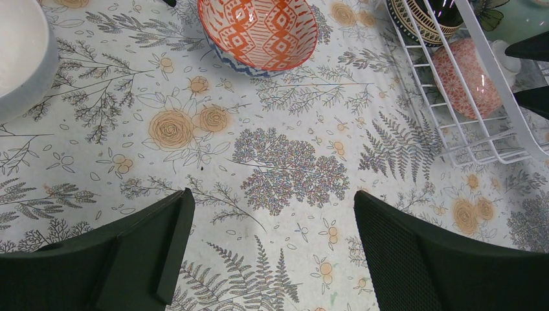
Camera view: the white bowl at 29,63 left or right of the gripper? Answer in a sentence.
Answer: In this image, the white bowl at 29,63 sits on the gripper's left.
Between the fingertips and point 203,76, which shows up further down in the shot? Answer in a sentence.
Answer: In the shot, the fingertips appear further down.
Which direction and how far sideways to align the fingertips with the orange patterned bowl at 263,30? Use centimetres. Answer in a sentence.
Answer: To line the gripper up with the orange patterned bowl at 263,30, it needs to move 1.2 cm left.
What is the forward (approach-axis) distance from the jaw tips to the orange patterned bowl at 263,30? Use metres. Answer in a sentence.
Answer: Depth-wise, along the approach, the orange patterned bowl at 263,30 lies in front of the fingers by 0.228 m.
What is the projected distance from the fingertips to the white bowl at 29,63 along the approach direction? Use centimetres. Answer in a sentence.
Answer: The approach depth from the fingertips to the white bowl at 29,63 is about 8.1 cm.
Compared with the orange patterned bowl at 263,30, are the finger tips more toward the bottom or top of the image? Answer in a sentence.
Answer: The finger tips are nearer the bottom of the image than the orange patterned bowl at 263,30.
